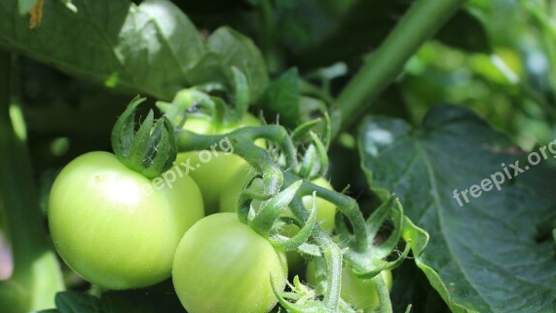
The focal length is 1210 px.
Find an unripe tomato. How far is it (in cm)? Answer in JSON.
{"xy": [119, 220], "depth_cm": 28.0}
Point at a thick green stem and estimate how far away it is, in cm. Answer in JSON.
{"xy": [16, 180], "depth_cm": 35.3}
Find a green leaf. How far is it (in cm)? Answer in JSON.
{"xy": [87, 31], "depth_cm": 32.2}
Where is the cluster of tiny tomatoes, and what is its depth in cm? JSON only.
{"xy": [203, 234], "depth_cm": 27.2}
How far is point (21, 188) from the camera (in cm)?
35.3
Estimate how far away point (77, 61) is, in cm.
32.8
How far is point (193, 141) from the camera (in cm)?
29.2
